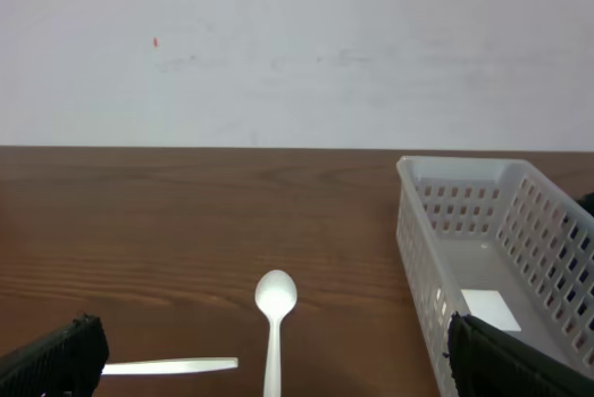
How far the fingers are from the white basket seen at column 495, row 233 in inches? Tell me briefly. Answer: Looks like 14.7 inches.
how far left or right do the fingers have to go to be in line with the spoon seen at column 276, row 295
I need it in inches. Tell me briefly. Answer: Close to 0.1 inches to the right.
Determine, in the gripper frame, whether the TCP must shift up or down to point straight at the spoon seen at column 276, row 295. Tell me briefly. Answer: Move down.
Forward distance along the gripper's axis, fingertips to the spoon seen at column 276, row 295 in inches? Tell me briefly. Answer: Looks like 7.1 inches.
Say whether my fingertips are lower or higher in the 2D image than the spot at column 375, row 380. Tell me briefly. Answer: The fingertips are higher in the 2D image.
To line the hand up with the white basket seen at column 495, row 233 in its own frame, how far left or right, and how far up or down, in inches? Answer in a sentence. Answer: Move the gripper 9.2 inches to the right and 4.9 inches down.
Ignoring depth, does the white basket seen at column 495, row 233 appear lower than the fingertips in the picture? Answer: No.
